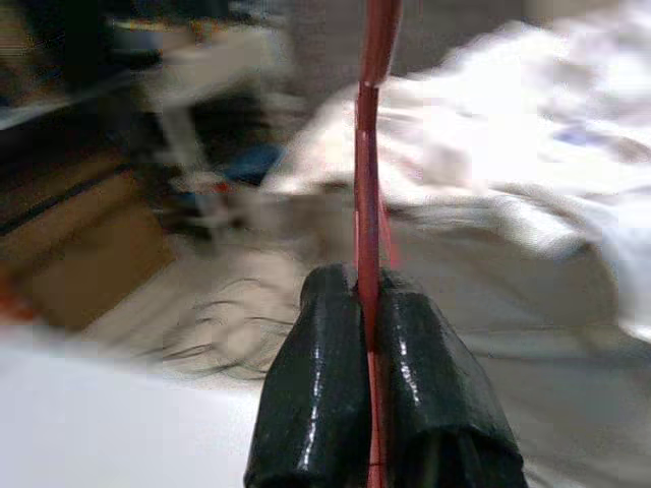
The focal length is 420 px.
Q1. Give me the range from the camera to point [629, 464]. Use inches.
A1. 12.7 inches

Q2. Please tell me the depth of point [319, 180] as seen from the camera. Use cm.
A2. 34.0 centimeters

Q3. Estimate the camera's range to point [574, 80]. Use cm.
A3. 38.5 centimeters

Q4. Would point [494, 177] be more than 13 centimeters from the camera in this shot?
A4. yes

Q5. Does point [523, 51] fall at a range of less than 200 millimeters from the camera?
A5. no

